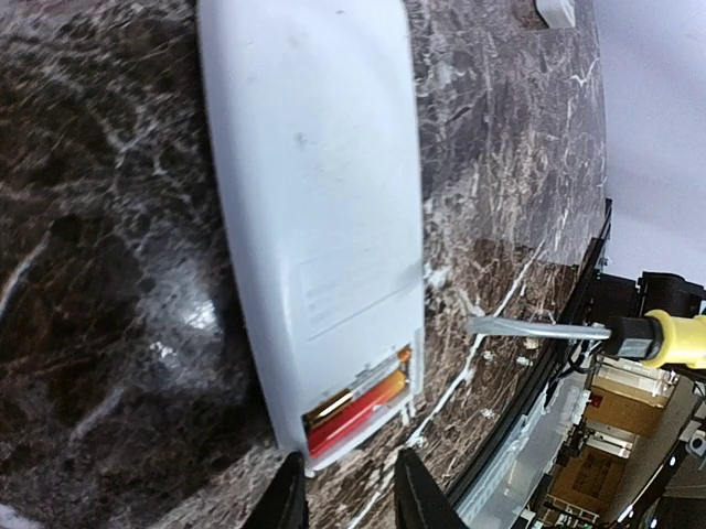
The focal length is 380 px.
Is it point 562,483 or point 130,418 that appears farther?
point 562,483

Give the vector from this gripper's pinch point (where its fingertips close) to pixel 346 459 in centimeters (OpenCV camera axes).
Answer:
(-0.1, 2.1, 4.1)

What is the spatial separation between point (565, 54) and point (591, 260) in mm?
272

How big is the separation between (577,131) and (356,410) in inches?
12.54

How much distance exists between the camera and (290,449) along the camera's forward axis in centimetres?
9.3

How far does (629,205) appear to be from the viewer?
0.48 m

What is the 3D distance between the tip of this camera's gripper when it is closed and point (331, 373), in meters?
0.03

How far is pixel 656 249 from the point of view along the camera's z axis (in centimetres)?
48.0

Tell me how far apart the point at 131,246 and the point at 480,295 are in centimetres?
16.0

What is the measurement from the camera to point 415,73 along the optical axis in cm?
11.6

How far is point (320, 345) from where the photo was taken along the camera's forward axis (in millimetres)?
87

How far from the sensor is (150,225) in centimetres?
7.0

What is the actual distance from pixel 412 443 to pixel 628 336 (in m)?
0.11

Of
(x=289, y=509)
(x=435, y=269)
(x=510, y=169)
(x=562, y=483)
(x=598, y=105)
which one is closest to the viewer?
(x=289, y=509)

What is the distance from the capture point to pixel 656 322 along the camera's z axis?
8.9 centimetres

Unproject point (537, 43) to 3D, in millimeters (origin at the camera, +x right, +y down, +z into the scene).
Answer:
(125, -143, 193)

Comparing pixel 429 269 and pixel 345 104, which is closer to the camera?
pixel 345 104

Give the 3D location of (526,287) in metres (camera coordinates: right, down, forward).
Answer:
(0.124, 0.014, 0.235)

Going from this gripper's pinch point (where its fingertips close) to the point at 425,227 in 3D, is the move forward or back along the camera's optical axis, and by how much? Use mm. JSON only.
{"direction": "forward", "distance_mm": 43}

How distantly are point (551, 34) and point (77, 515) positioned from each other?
0.35 m

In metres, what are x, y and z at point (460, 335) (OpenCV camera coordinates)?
(0.056, 0.034, 0.175)

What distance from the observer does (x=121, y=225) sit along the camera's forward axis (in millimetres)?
66

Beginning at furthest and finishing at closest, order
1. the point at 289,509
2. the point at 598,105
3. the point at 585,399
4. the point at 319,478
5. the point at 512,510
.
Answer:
1. the point at 585,399
2. the point at 512,510
3. the point at 598,105
4. the point at 319,478
5. the point at 289,509

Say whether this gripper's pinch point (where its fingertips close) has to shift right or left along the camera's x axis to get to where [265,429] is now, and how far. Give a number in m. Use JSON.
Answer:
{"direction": "left", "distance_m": 0.025}

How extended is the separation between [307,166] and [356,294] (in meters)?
0.03

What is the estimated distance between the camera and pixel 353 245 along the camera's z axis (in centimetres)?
8.7
